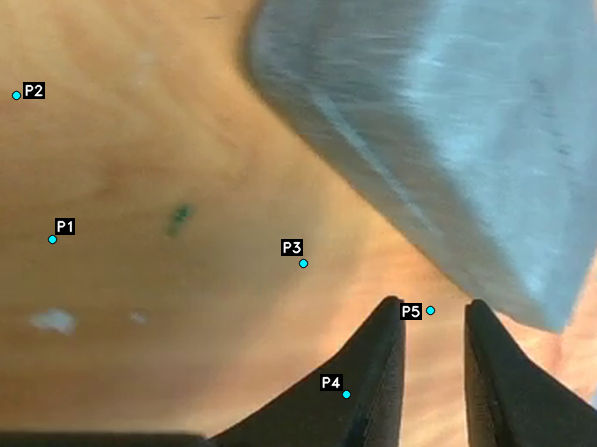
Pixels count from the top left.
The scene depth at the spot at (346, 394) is 9.5 cm.
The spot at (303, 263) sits 15.5 cm from the camera.
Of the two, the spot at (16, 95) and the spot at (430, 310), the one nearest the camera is the spot at (16, 95).
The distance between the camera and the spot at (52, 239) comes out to 10.6 cm.
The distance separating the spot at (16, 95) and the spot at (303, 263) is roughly 7.2 cm.
